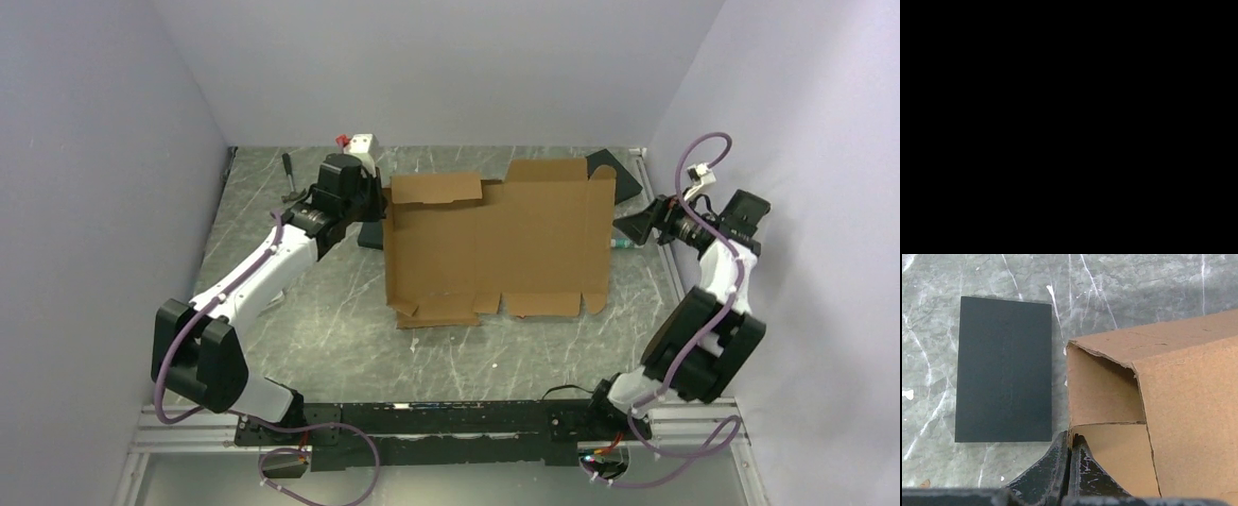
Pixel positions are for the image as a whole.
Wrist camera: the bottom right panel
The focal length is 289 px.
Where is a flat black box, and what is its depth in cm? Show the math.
Position in the image: (1004, 371)
Opposite edges: (1003, 300), (1003, 441)
Size in pixels = 441 - 300 = 141 px
True size ~ 15.6 cm
Depth = focal length * true size / size in pixels = 289 * 15.6 / 141 = 32.0 cm
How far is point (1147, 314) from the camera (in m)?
0.39
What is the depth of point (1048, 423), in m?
0.32
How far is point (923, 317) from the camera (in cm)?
32.3
